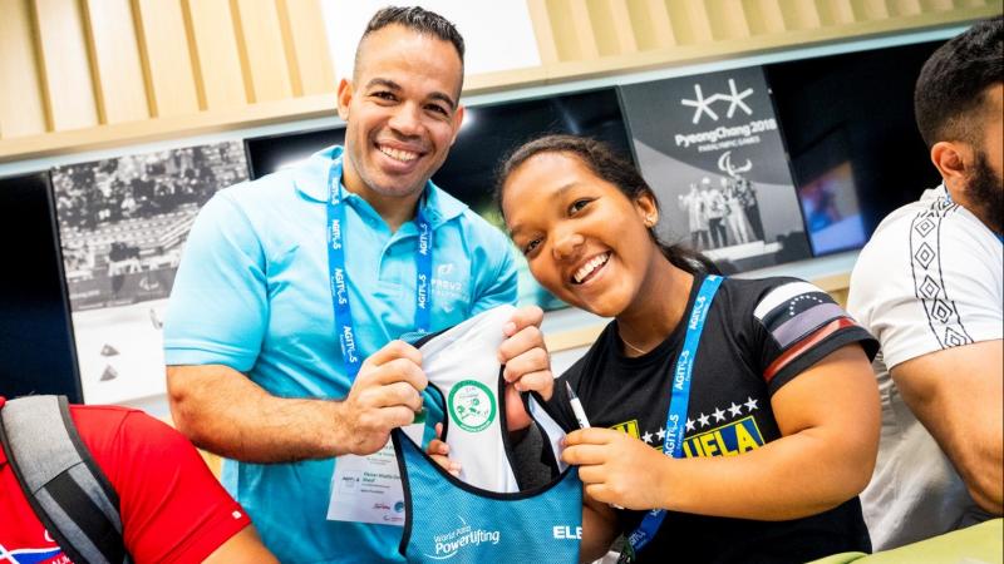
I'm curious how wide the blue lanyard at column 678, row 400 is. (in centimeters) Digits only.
2.0

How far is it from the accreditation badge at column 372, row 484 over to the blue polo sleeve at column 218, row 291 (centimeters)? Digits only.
33.9

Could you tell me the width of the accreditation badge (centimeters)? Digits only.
9.7

